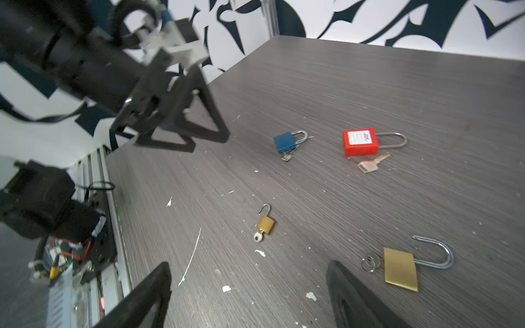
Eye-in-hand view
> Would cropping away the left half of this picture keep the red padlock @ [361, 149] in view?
Yes
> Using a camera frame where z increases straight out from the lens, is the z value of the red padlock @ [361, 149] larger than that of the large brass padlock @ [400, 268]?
Yes
